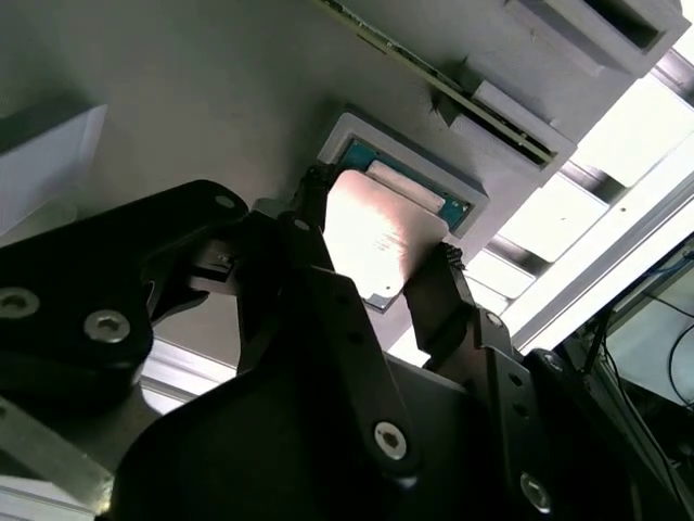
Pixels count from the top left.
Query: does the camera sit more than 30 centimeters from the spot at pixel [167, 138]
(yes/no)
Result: No
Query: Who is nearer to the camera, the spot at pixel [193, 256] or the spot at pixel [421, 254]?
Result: The spot at pixel [193, 256]
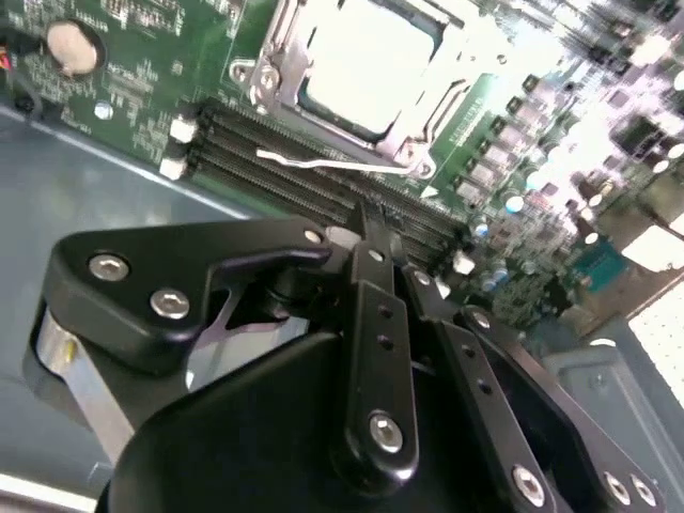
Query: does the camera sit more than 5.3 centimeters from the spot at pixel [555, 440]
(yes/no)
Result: Yes
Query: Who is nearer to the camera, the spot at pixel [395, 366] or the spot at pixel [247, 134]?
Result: The spot at pixel [395, 366]
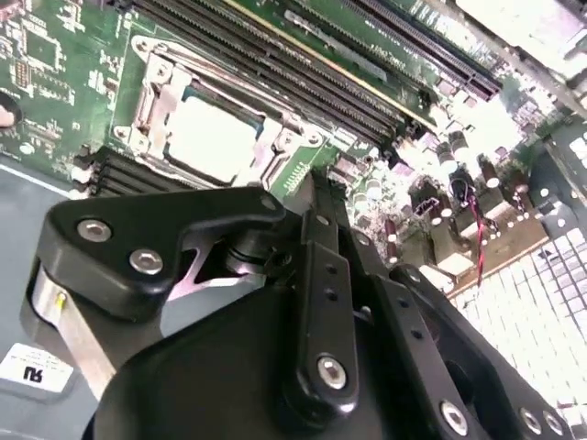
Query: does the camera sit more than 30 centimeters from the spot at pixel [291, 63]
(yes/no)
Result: No
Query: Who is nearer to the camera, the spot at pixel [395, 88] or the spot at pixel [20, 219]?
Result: The spot at pixel [395, 88]
